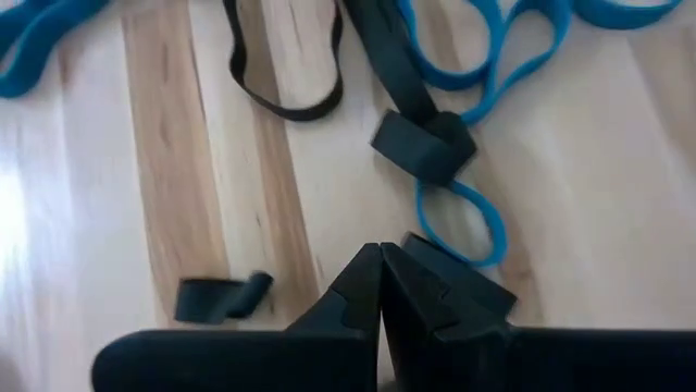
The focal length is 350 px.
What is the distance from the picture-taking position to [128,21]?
0.213 m

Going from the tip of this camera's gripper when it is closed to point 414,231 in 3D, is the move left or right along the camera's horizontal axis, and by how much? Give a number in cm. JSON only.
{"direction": "right", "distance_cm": 2.2}

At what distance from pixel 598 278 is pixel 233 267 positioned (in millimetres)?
177

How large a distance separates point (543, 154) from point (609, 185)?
34 millimetres

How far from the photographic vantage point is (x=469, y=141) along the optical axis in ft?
0.502

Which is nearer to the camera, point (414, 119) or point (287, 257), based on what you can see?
point (414, 119)

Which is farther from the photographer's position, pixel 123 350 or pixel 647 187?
pixel 647 187

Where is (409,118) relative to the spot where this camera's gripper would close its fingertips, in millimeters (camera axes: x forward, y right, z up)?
(50, 17, 56)

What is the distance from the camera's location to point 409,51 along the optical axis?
7.07 inches

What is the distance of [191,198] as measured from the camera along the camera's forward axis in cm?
19.1

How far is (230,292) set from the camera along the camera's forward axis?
17.2 cm

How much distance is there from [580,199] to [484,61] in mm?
84

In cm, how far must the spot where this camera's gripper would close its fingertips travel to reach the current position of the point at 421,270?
2.6

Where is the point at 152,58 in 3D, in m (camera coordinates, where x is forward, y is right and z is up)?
(0.207, -0.117, 0.084)

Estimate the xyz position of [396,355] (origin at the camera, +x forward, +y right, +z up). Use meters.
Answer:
(0.084, 0.011, -0.037)

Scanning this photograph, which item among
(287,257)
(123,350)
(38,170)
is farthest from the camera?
(38,170)

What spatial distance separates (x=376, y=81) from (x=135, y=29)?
0.498ft

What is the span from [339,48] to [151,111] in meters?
0.114

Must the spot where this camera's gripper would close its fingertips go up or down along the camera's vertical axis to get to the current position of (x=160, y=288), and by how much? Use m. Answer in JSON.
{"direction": "down", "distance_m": 0.028}

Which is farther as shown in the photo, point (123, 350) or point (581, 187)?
point (581, 187)

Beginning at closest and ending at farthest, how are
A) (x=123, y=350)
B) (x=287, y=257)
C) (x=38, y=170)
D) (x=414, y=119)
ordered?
(x=123, y=350), (x=414, y=119), (x=287, y=257), (x=38, y=170)

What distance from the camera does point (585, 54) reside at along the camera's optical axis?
0.178 metres

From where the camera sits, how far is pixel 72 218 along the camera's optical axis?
0.649ft

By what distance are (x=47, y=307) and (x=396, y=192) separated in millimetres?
200

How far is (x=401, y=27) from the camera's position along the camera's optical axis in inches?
7.26

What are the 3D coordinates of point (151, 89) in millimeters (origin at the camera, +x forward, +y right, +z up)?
(204, -116, 64)

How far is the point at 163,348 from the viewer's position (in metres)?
0.035
